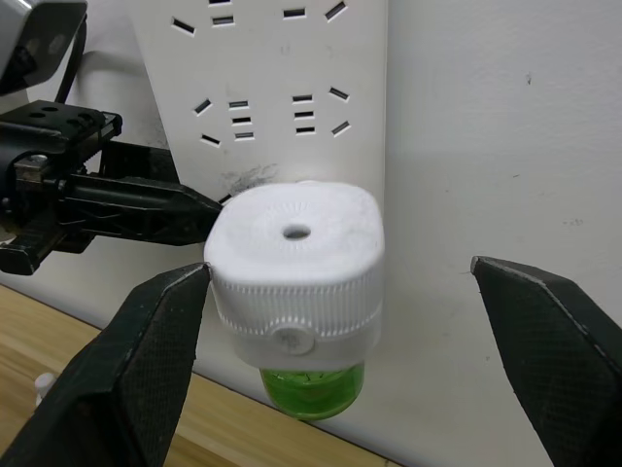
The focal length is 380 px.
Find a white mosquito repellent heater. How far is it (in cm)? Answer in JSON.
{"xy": [296, 257], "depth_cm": 10.8}
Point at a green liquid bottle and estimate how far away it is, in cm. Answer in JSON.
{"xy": [313, 390], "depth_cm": 14.0}
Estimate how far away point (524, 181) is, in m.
0.177
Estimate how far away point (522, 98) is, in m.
0.160
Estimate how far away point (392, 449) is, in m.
0.320
